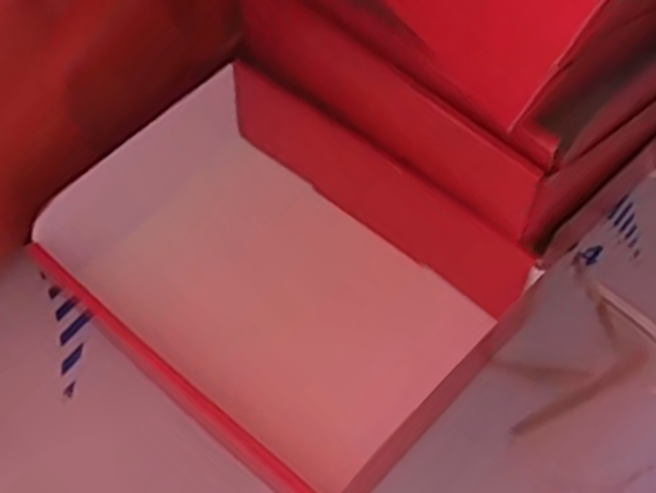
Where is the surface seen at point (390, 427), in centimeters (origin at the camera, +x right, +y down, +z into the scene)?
(2.5, 7.3, 36.6)

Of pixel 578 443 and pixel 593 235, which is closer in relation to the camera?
pixel 578 443

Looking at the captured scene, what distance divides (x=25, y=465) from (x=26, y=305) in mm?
78

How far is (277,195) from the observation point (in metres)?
0.435

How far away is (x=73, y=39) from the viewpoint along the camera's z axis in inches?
14.29

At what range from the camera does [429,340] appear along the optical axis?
15.47 inches

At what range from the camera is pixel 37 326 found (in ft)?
1.326

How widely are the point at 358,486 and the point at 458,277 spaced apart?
0.106 metres

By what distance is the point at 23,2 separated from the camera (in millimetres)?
336

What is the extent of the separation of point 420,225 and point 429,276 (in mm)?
25

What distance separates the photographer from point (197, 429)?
1.194ft

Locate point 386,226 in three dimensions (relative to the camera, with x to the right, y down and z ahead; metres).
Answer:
(0.027, -0.009, 0.418)

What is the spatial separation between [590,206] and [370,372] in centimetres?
13.5

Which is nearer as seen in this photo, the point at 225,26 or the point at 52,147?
the point at 52,147

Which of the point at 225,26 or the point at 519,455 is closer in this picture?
the point at 519,455

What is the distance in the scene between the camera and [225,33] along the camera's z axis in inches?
17.26

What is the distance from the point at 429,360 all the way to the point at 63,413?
6.20 inches

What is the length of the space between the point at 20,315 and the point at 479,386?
20.8 centimetres

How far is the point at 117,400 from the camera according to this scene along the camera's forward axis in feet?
1.242

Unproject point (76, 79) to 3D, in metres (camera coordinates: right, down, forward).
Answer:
(-0.106, -0.070, 0.376)

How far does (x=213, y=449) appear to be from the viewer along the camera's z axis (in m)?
0.359
